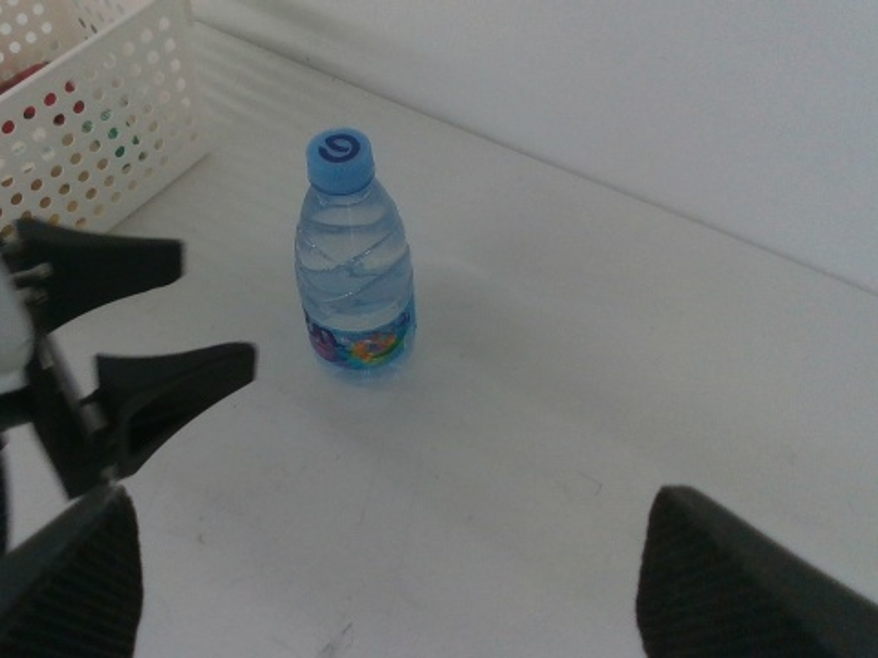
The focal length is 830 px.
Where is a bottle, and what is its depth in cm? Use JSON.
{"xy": [355, 265], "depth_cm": 41.7}
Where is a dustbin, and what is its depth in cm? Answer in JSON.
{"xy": [37, 128], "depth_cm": 49.6}
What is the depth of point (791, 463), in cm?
45.5
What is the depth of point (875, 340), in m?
0.50
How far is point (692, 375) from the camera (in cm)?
49.4
